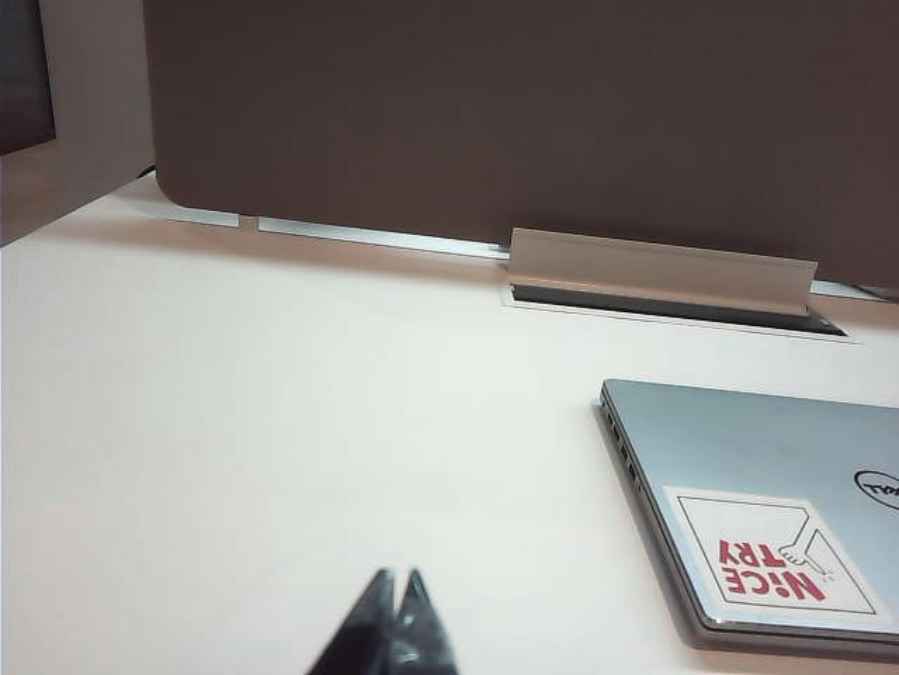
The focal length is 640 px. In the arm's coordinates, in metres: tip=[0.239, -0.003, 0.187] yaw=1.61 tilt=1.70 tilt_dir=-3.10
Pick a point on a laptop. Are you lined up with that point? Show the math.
Laptop: pixel (759, 480)
Spot straight below the gripper: below the image
Error right in the image ≈ 0.210 m
Error up in the image ≈ 0.266 m
Image right, in the arm's axes = (cos(yaw), sin(yaw)) = (cos(1.61), sin(1.61)) = (-0.039, 0.999)
Image up, in the arm's axes = (-sin(yaw), cos(yaw)) = (-0.999, -0.039)
Move = error right * image right + error up * image up = 0.210 * (-0.039, 0.999) + 0.266 * (-0.999, -0.039) = (-0.274, 0.199) m
Goal = tip + move = (0.239, -0.003) + (-0.274, 0.199) = (-0.035, 0.196) m
Distance to move = sqrt((-0.274)^2 + 0.199^2) = 0.339 m
Lined up (within 0.02 m)? 0.339 >= 0.02, so no
